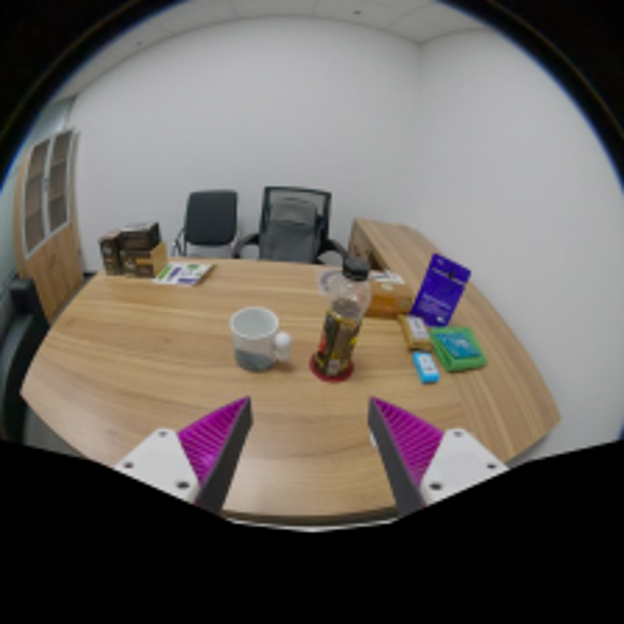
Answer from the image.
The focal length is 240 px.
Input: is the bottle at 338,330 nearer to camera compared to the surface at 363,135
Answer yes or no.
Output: Yes
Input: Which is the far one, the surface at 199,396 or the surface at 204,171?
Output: The surface at 204,171
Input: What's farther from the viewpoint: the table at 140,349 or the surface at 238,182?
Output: The surface at 238,182
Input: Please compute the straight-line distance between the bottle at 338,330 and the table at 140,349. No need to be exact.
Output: ~0.4 m
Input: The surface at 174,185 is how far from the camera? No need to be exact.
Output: ~1.5 m
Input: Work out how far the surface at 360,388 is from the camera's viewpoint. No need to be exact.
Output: ~0.5 m
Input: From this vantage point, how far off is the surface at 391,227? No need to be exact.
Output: ~1.5 m
